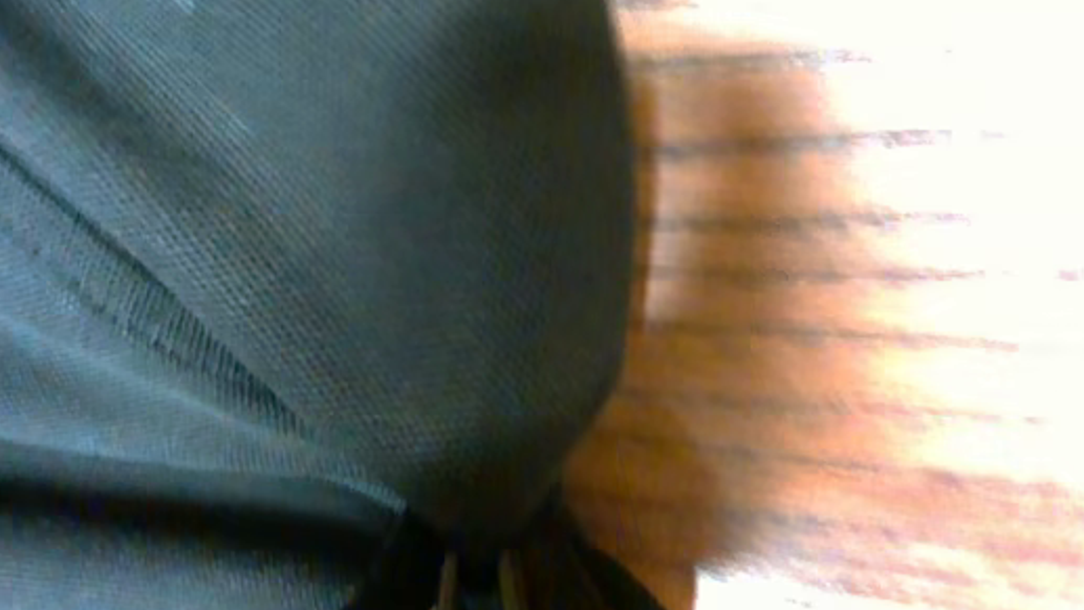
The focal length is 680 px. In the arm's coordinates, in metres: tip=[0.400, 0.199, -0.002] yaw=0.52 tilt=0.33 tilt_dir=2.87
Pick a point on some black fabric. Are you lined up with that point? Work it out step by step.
Black fabric: at (223, 143)
Going straight down, the gripper lands at: (482, 485)
Error right in the image: about -0.035 m
Error up in the image: about 0.049 m
Image right, in the arm's axes = (cos(yaw), sin(yaw)) = (cos(0.52), sin(0.52)) = (0.868, 0.497)
Image up, in the arm's axes = (-sin(yaw), cos(yaw)) = (-0.497, 0.868)
Move = error right * image right + error up * image up = -0.035 * (0.868, 0.497) + 0.049 * (-0.497, 0.868) = (-0.055, 0.025) m
Goal = tip + move = (0.400, 0.199) + (-0.055, 0.025) = (0.345, 0.224) m
Distance to move = sqrt((-0.055)^2 + 0.025^2) = 0.060 m
Lined up (within 0.02 m)? 0.060 >= 0.02, so no
